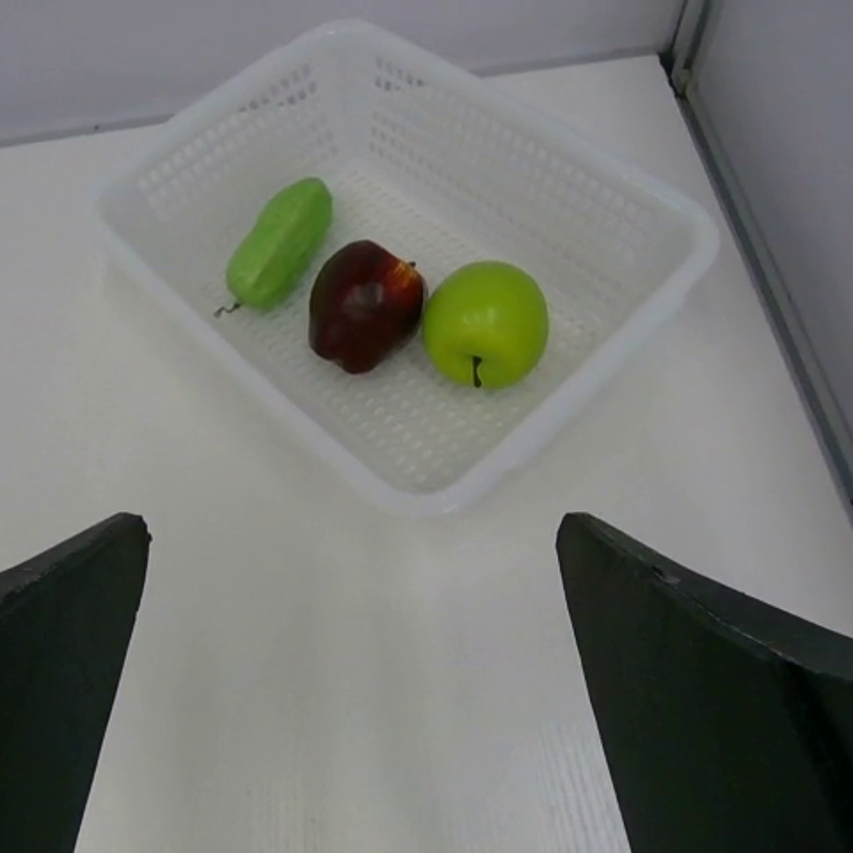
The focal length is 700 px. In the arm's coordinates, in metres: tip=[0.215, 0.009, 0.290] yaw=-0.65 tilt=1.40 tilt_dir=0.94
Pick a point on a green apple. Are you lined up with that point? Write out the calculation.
Green apple: at (487, 315)
Going straight down, the gripper lands at: (413, 715)
Gap right in the picture ~ 0.056 m
Gap up in the picture ~ 0.214 m
Picture right, in the arm's axes = (cos(yaw), sin(yaw)) = (cos(-0.65), sin(-0.65)) = (0.796, -0.605)
Picture up, in the arm's axes = (-sin(yaw), cos(yaw)) = (0.605, 0.796)
Move = gap right * picture right + gap up * picture up = 0.056 * (0.796, -0.605) + 0.214 * (0.605, 0.796) = (0.174, 0.136) m
Target = tip + move = (0.215, 0.009) + (0.174, 0.136) = (0.389, 0.145) m
Length of the move = sqrt(0.174**2 + 0.136**2) = 0.221 m
Lined up (within 0.02 m)? 0.221 >= 0.02, so no
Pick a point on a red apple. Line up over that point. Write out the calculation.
Red apple: at (365, 302)
Going straight down, the gripper lands at: (413, 715)
Gap right in the picture ~ -0.018 m
Gap up in the picture ~ 0.232 m
Picture right, in the arm's axes = (cos(yaw), sin(yaw)) = (cos(-0.65), sin(-0.65)) = (0.796, -0.605)
Picture up, in the arm's axes = (-sin(yaw), cos(yaw)) = (0.605, 0.796)
Move = gap right * picture right + gap up * picture up = -0.018 * (0.796, -0.605) + 0.232 * (0.605, 0.796) = (0.126, 0.196) m
Target = tip + move = (0.215, 0.009) + (0.126, 0.196) = (0.341, 0.205) m
Length of the move = sqrt(0.126**2 + 0.196**2) = 0.233 m
Lined up before moving (within 0.02 m)? 0.233 >= 0.02, so no
